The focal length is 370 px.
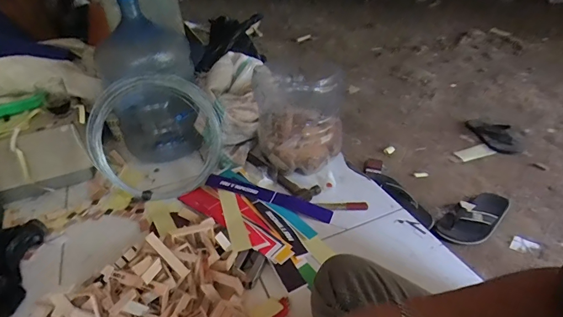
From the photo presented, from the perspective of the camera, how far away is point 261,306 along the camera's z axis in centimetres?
71.2

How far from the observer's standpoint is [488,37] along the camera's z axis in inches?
80.11

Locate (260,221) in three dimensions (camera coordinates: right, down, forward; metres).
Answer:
(-0.048, 0.146, 0.874)

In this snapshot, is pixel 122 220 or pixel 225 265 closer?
pixel 225 265

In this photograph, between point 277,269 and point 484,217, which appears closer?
point 277,269

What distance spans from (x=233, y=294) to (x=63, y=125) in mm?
635

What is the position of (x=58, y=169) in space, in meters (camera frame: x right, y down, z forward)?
(-0.596, 0.029, 1.000)

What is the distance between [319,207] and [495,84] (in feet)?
4.179

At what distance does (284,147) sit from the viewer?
99.3cm

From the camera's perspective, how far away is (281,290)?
2.475 feet

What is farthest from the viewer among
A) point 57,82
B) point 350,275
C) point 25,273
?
point 57,82

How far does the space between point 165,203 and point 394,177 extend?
2.370ft

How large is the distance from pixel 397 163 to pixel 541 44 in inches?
44.13

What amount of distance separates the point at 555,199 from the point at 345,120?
0.730m

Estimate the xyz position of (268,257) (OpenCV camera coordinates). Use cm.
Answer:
(-2.7, 20.9, 79.3)

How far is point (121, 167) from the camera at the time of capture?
44.09 inches

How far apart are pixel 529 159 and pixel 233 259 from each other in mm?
1124

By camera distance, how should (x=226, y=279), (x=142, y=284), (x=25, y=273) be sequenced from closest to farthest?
(x=142, y=284), (x=226, y=279), (x=25, y=273)

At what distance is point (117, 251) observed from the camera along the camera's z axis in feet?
2.833

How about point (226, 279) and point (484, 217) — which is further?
point (484, 217)

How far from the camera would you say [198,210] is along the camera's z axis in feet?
3.085

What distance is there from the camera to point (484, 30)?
2160mm

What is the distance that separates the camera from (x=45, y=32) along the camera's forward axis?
1409 millimetres
